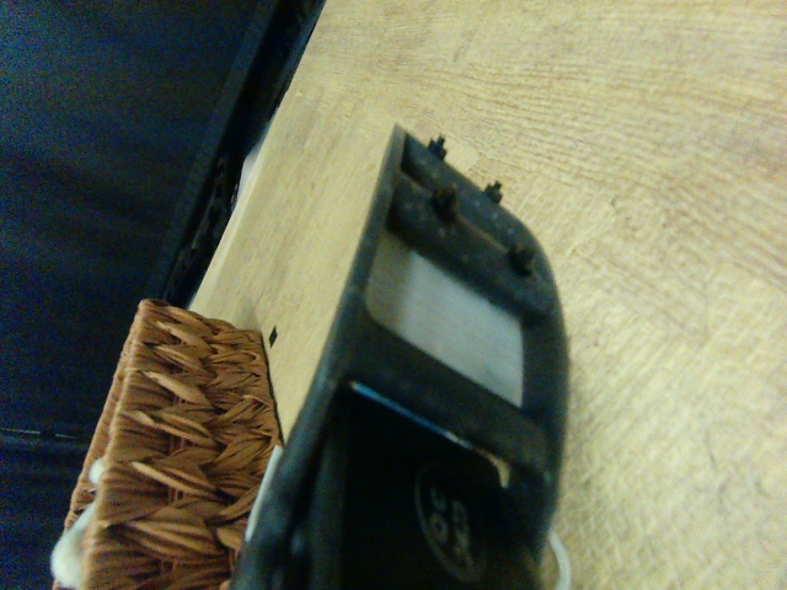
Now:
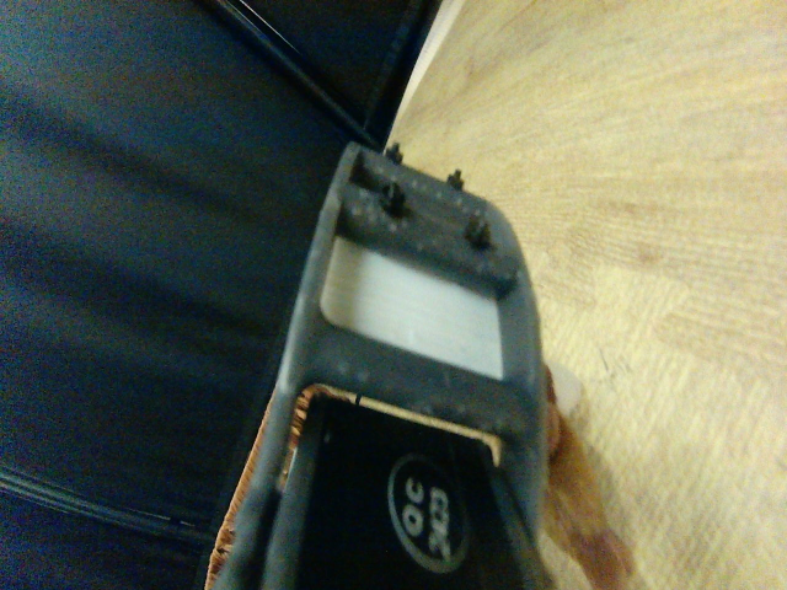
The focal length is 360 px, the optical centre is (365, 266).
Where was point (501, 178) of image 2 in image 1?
[529, 51]
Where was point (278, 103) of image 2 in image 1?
out of view
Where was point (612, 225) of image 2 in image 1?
[763, 193]
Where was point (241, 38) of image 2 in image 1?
out of view
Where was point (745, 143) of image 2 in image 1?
out of view
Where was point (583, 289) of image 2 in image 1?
[681, 298]
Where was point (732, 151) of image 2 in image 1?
out of view
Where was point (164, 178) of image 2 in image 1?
out of view
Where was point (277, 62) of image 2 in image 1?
out of view
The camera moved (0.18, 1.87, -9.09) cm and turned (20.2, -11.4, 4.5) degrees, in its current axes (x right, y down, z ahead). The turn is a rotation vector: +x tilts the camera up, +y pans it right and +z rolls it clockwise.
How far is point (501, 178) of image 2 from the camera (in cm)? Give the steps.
In image 1: (529, 51)
Lens distortion: small
With the camera's turn undone = (529, 51) rotated by (-20.2, 11.4, -4.5) degrees = (581, 172)
Parallax in x = 581 - 501 = 80 px
Pixels from centre = 581 - 365 = 216 px
Depth = (focal length · move right - pixels from centre · move ahead) / parallax = (360 · 0.18 - 216 · (-9.09)) / 80 = (64.8 - (-1963.44)) / 80 = 2028.24 / 80 = 25.4 cm
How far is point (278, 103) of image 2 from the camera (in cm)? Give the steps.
In image 1: out of view, so can't triangulate
Depth by eye ≈ 60.6 cm
